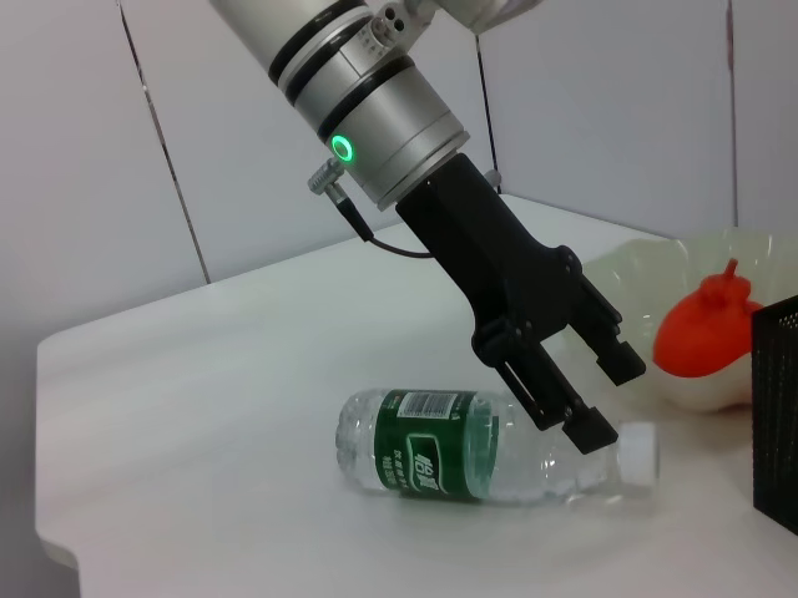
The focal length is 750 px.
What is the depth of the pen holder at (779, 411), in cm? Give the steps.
Physical size ≈ 11.0 cm
Edge pixels: (774, 304), (774, 520)
Size in pixels = 520 - 304 = 216 px
Depth = focal length · physical size / size in pixels = 750 · 11.0 / 216 = 38.2 cm
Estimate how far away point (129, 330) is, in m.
0.807
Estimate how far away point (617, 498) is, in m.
0.418
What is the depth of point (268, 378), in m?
0.642
